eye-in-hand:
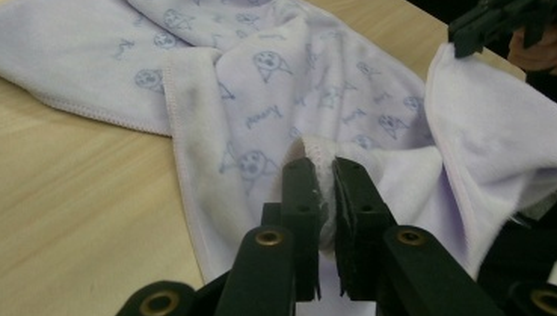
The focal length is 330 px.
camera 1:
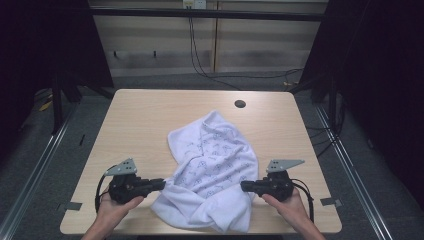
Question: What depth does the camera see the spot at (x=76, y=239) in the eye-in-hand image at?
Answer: roughly 16.8 centimeters

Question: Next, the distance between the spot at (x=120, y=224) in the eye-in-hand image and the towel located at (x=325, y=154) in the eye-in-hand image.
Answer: roughly 12.8 centimeters

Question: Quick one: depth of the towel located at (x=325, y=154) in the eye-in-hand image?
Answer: roughly 11.1 centimeters

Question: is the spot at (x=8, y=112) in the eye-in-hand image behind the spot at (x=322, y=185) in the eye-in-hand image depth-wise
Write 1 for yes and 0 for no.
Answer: 1

